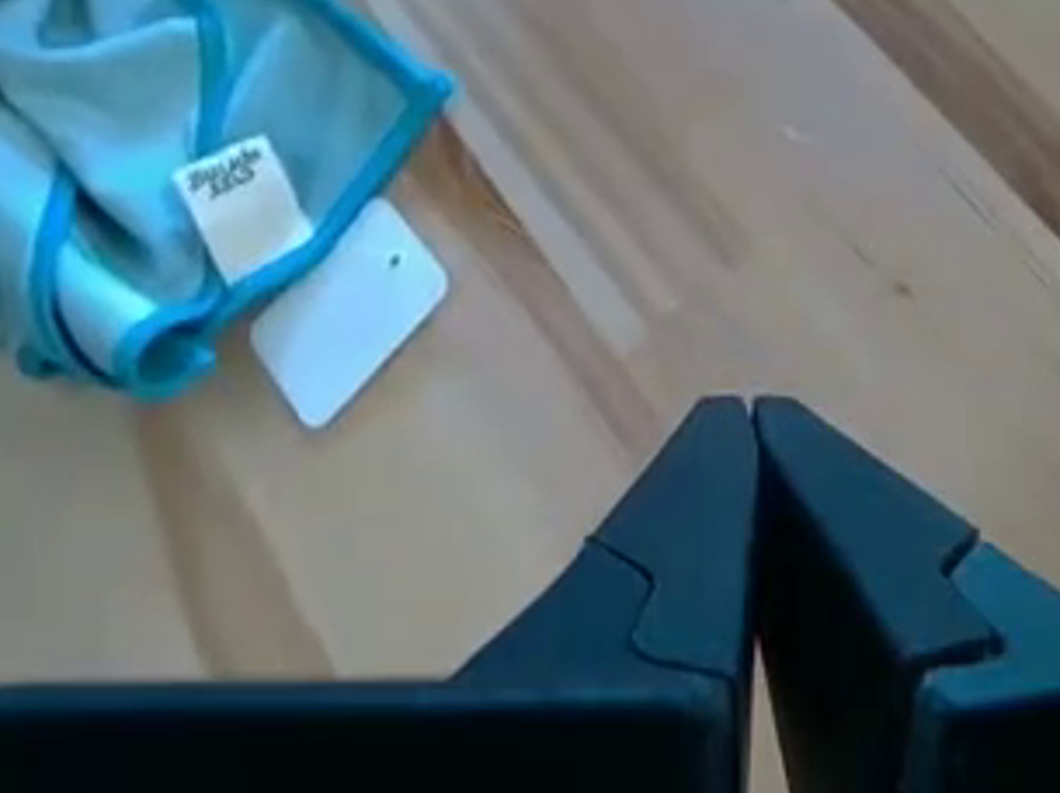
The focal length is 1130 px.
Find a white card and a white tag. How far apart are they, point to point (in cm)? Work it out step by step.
White card: at (345, 321), depth: about 27.2 cm
White tag: at (234, 203), depth: about 27.6 cm
Offset in the image plane: about 4.1 cm
Depth offset = 27.6 - 27.2 = 0.4 cm
Total distance = sqrt(offset in the image plane^2 + depth offset^2) = sqrt(4.1^2 + 0.4^2) = 4.1 cm
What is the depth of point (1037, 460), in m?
0.218
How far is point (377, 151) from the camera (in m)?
0.277
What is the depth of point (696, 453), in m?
0.089
